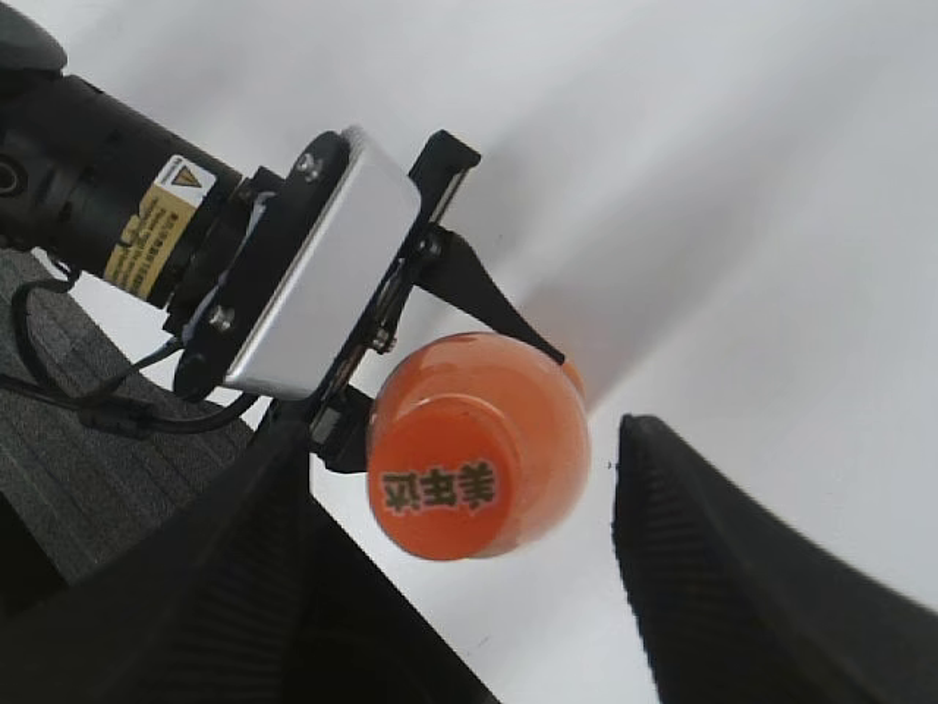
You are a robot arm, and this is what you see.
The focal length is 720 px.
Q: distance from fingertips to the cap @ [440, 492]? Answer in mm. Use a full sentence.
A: The Euclidean distance from the gripper fingertips to the cap @ [440, 492] is 15 millimetres.
